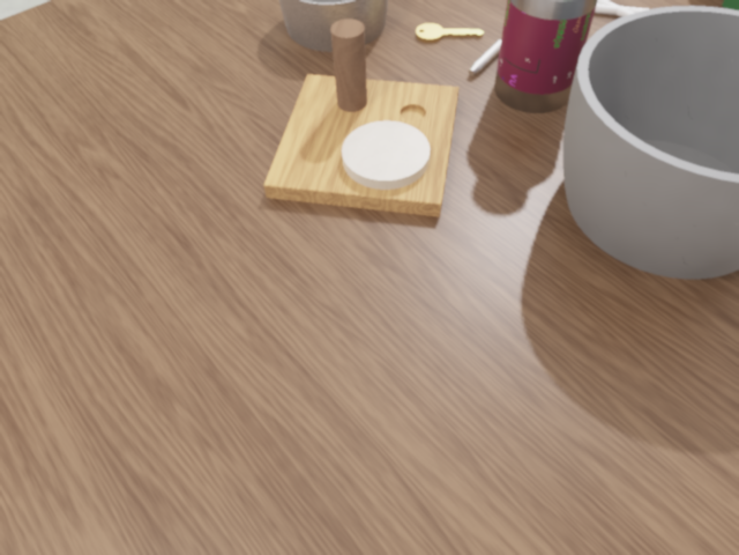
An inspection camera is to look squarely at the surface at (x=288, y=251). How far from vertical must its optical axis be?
about 0°
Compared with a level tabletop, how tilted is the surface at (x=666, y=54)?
about 86°
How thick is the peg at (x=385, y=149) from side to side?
about 5.2 centimetres
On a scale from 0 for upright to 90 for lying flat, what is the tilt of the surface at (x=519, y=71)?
about 0°
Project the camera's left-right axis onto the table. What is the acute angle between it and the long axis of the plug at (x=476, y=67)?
about 53°
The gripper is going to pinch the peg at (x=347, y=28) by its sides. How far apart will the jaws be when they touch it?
about 2.0 centimetres
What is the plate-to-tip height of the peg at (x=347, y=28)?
about 5.2 centimetres
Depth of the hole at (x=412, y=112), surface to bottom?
about 0.4 centimetres
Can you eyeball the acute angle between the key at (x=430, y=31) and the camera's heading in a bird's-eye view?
about 74°
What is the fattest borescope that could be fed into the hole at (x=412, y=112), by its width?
about 1.6 centimetres
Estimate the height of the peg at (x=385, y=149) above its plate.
about 0.7 centimetres
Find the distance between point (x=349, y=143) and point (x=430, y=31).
about 15.1 centimetres
